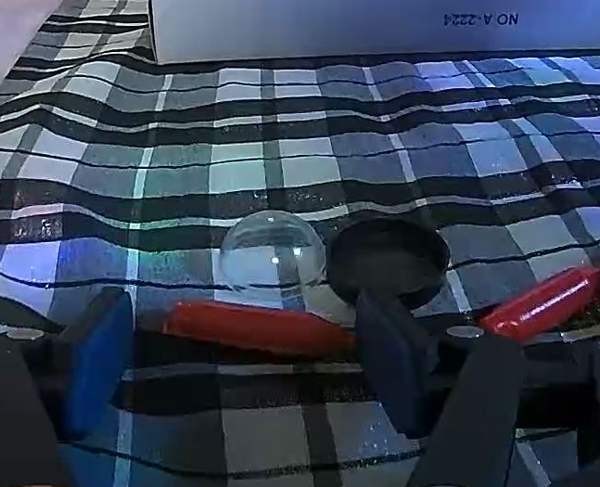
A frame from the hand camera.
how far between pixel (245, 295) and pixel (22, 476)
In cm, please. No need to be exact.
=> Somewhere around 12 centimeters.
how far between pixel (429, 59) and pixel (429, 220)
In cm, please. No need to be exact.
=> Somewhere around 12 centimeters.
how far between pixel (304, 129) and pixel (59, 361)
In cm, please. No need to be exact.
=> Somewhere around 17 centimeters.
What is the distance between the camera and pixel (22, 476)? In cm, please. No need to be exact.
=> It's 7 centimeters away.
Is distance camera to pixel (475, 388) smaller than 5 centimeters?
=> no
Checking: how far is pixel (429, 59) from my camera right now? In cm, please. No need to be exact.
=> 30 centimeters, roughly.
